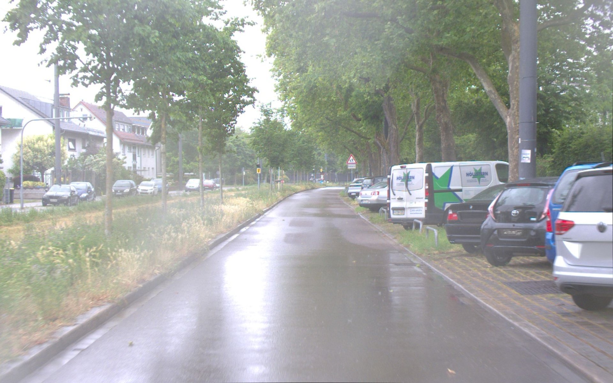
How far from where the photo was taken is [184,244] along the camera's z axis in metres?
19.2

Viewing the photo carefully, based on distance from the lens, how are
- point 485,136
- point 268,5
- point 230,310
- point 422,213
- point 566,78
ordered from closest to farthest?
1. point 230,310
2. point 422,213
3. point 268,5
4. point 566,78
5. point 485,136

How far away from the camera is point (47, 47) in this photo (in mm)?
16931

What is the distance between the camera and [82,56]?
17.0m

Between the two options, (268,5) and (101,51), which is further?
(268,5)

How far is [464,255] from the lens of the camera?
2102 cm

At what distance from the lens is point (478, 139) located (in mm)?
63483

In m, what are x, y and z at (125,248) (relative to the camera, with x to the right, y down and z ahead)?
(-2.50, 0.84, 15.26)

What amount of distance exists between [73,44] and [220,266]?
4635 mm

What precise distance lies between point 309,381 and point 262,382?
0.36 meters

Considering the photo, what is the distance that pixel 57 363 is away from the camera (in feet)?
29.4

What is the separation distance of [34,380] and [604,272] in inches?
231

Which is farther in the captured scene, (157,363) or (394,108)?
(394,108)

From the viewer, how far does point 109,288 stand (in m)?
12.8

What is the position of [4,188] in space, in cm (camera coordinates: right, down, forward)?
(-1912, 4, 6971)

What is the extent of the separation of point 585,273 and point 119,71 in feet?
27.9

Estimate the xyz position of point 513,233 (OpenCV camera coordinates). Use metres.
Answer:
(3.37, 0.74, 17.61)

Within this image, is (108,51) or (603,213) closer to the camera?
(603,213)

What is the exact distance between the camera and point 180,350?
966 centimetres

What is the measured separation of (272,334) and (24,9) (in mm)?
8666

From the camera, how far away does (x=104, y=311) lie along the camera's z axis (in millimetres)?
11652

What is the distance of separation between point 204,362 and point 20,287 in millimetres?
2475

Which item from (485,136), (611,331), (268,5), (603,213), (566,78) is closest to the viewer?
(611,331)
